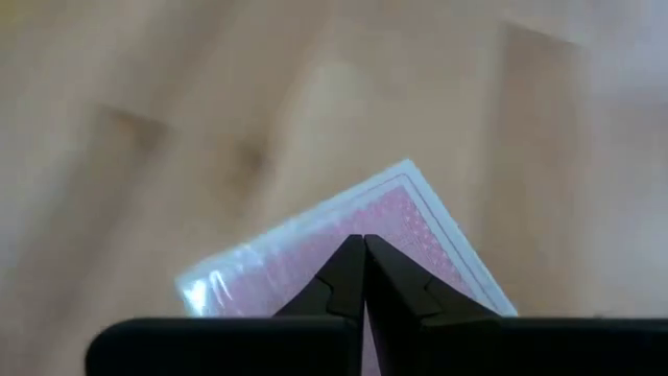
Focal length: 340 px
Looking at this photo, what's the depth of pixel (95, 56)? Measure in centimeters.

About 15.1 cm

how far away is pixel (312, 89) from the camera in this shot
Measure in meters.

About 0.155 m

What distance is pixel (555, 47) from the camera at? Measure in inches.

About 7.0 in

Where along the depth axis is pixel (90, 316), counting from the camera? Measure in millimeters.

About 115 mm

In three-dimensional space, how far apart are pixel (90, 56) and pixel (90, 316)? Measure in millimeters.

About 113 mm

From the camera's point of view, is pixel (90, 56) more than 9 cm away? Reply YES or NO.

YES

